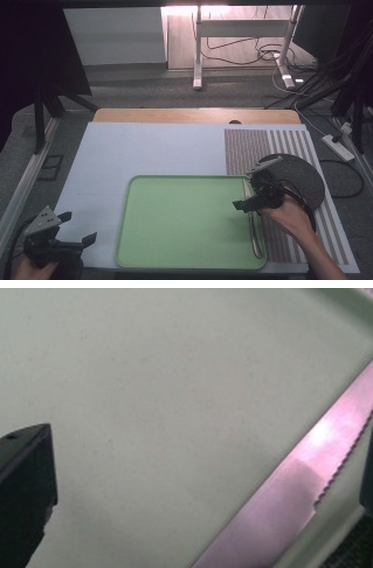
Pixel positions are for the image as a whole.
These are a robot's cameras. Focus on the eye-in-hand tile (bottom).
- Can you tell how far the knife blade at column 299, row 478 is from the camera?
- Approx. 137 mm.
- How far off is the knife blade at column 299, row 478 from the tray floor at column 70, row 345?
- Approx. 112 mm.
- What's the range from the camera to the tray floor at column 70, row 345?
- Approx. 164 mm.
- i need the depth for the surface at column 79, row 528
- Approx. 145 mm.
